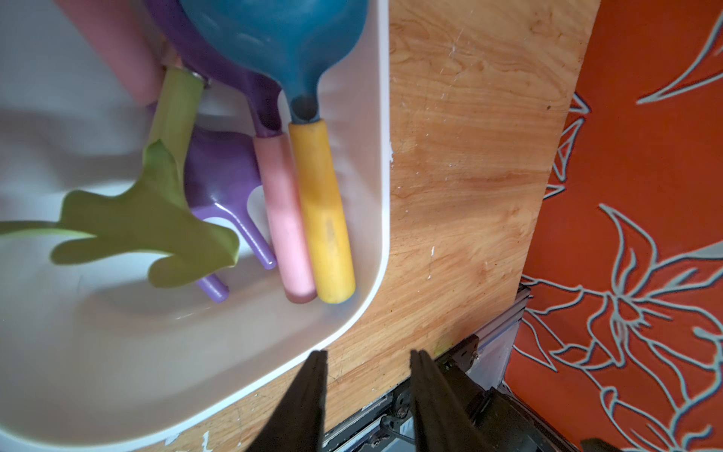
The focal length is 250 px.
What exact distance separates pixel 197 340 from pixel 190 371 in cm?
1.9

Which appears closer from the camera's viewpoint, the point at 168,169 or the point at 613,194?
the point at 168,169

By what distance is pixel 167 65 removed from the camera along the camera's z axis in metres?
0.106

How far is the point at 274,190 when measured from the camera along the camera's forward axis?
135 mm

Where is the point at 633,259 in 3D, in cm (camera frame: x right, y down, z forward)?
(45.1, 6.5, 42.6)

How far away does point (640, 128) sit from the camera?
39.5 cm

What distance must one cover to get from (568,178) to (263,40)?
1.858ft

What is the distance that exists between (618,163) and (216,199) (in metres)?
0.581

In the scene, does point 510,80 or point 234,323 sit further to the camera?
point 510,80

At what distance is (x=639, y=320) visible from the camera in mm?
431

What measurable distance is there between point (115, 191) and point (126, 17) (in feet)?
0.236

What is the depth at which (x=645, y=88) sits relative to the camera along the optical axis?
0.385 meters

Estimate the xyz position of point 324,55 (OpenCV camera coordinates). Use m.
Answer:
(-0.017, -0.064, 0.107)

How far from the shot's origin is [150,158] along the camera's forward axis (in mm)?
100

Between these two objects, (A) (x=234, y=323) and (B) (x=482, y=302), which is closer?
(A) (x=234, y=323)

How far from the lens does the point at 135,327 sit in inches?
5.73

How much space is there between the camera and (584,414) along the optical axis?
1.713 ft

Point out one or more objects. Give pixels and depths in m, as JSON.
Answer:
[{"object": "shallow white plastic storage box", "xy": [118, 371], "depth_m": 0.123}, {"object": "green pasta server", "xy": [148, 231], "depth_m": 0.098}, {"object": "rounded trowel", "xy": [282, 42], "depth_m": 0.096}, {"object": "pronged hand fork", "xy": [218, 172], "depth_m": 0.123}]
